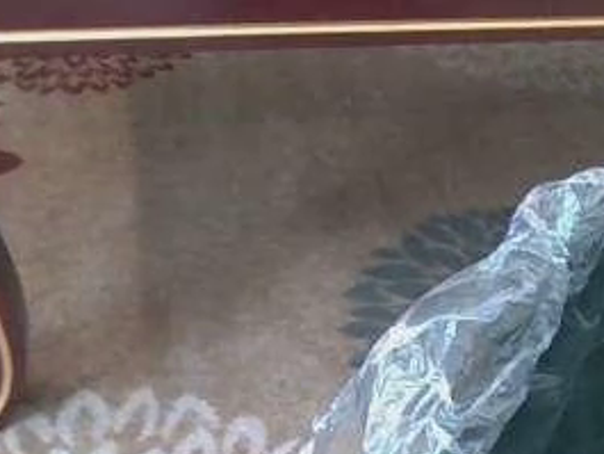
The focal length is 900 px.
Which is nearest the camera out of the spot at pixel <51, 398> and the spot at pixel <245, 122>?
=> spot at pixel <51, 398>
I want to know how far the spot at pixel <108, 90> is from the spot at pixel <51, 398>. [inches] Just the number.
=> 19.8
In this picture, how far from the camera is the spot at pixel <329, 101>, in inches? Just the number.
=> 44.3
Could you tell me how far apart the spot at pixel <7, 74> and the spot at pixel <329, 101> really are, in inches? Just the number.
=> 15.2
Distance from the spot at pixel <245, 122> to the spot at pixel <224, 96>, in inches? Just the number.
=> 2.5
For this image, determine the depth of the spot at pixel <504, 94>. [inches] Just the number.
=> 45.7
